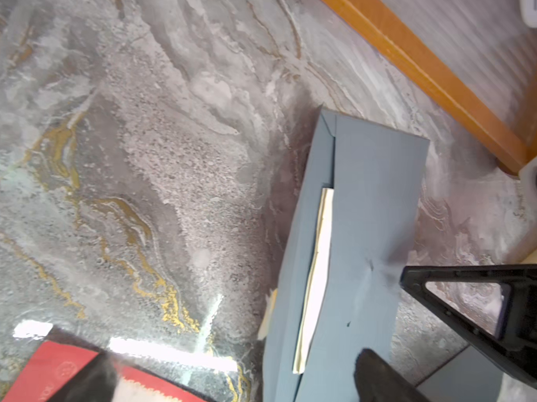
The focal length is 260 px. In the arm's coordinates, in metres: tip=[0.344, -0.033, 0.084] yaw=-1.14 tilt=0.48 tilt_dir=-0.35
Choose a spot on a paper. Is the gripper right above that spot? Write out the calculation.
Paper: pixel (321, 261)
Where the gripper would land: (195, 286)
Offset right in the image ≈ 0.089 m
Offset up in the image ≈ 0.007 m
Image right, in the arm's axes = (cos(yaw), sin(yaw)) = (cos(-1.14), sin(-1.14)) = (0.418, -0.909)
Image up, in the arm's axes = (-sin(yaw), cos(yaw)) = (0.909, 0.418)
Move = offset right × image right + offset up × image up = 0.089 × (0.418, -0.909) + 0.007 × (0.909, 0.418) = (0.044, -0.078) m
Target = tip + move = (0.344, -0.033) + (0.044, -0.078) = (0.388, -0.111) m
Distance to move = √(0.044² + (-0.078)²) = 0.090 m
Lined up (within 0.02 m)? 0.090 ≥ 0.02, so no
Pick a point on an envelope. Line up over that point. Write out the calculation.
Envelope: pixel (367, 160)
Where the gripper would land: (195, 286)
Offset right in the image ≈ 0.127 m
Offset up in the image ≈ 0.074 m
Image right, in the arm's axes = (cos(yaw), sin(yaw)) = (cos(-1.14), sin(-1.14)) = (0.418, -0.909)
Image up, in the arm's axes = (-sin(yaw), cos(yaw)) = (0.909, 0.418)
Move = offset right × image right + offset up × image up = 0.127 × (0.418, -0.909) + 0.074 × (0.909, 0.418) = (0.120, -0.085) m
Target = tip + move = (0.344, -0.033) + (0.120, -0.085) = (0.464, -0.118) m
Distance to move = √(0.120² + (-0.085)²) = 0.147 m
Already lined up (within 0.02 m)? 0.147 ≥ 0.02, so no
